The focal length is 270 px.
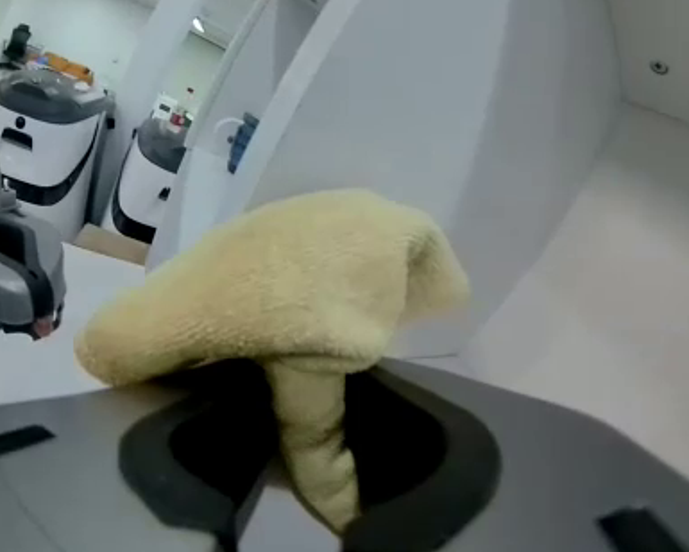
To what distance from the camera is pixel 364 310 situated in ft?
0.245

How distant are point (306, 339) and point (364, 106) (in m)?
0.067

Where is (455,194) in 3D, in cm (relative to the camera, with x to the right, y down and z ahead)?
(4.9, -3.4, 11.0)

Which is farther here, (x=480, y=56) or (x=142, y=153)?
(x=142, y=153)

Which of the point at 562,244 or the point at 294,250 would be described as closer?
the point at 294,250

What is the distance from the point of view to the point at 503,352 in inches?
8.86

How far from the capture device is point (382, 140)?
0.259ft

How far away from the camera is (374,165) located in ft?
0.276

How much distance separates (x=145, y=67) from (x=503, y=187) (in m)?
1.967

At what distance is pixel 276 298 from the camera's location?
2.58 inches

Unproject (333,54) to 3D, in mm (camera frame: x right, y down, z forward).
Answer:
(-2, -58, 57)

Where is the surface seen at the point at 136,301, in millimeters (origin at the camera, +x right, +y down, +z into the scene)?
(-58, 9, 64)

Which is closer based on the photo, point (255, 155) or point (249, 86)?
point (255, 155)

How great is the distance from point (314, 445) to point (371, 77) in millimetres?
125

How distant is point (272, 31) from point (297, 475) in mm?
521

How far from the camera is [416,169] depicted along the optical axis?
0.092 meters

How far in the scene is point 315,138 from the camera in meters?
0.070

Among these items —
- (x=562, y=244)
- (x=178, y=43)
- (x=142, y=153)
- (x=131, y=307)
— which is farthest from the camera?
(x=178, y=43)

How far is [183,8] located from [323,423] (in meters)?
2.059

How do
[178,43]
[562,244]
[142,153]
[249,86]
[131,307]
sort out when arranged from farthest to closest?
[178,43], [142,153], [249,86], [562,244], [131,307]

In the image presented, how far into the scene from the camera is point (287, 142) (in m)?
0.068

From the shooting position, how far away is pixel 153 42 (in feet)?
3.251

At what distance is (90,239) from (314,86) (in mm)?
1144
